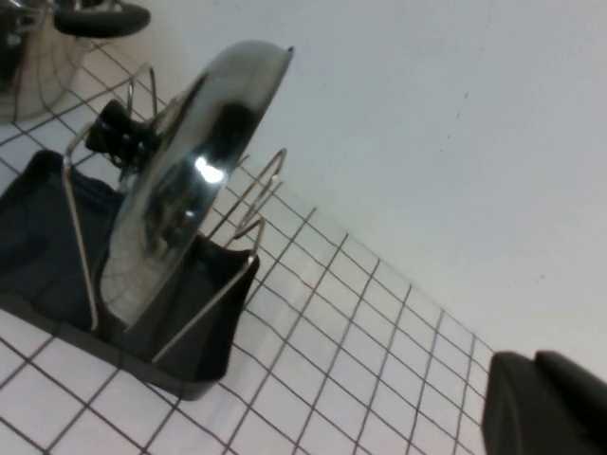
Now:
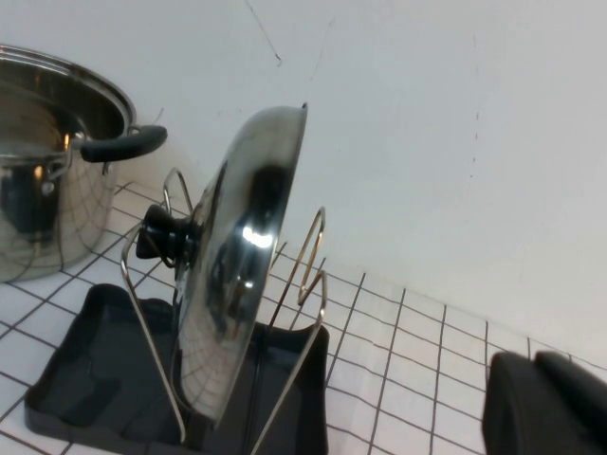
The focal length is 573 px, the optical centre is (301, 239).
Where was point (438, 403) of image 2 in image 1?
[342, 349]
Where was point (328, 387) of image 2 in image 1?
[246, 310]
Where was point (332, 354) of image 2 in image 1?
[258, 280]
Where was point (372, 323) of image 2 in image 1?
[306, 260]
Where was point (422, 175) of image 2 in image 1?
[398, 134]
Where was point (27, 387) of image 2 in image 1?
out of view
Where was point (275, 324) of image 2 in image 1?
[213, 238]
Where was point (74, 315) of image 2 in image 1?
[16, 173]
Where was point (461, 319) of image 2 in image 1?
[389, 277]
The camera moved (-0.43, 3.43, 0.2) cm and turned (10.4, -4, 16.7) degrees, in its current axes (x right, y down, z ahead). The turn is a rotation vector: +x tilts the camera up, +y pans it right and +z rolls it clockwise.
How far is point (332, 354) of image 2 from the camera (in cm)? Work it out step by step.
Match in image 1: (258, 280)
Lens distortion: small
With the camera's turn undone = (258, 280) rotated by (-10.4, 4, -16.7) degrees = (326, 391)
Shift in y = 391 - 354 = 37 px
Pixels from centre = 391 - 239 = 152 px
Depth = (focal length * move down - pixels from centre * move ahead) / shift = (573 * 3.43 - 152 * 0.2) / 37 = (1965.39 - 30.4) / 37 = 1934.99 / 37 = 52.3 cm
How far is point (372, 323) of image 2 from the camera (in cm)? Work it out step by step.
Match in image 1: (306, 260)
Lens distortion: small
With the camera's turn undone = (306, 260) rotated by (-10.4, 4, -16.7) degrees = (368, 356)
Shift in y = 356 - 323 = 33 px
Pixels from centre = 356 - 239 = 117 px
Depth = (focal length * move down - pixels from centre * move ahead) / shift = (573 * 3.43 - 117 * 0.2) / 33 = (1965.39 - 23.4) / 33 = 1941.99 / 33 = 58.8 cm
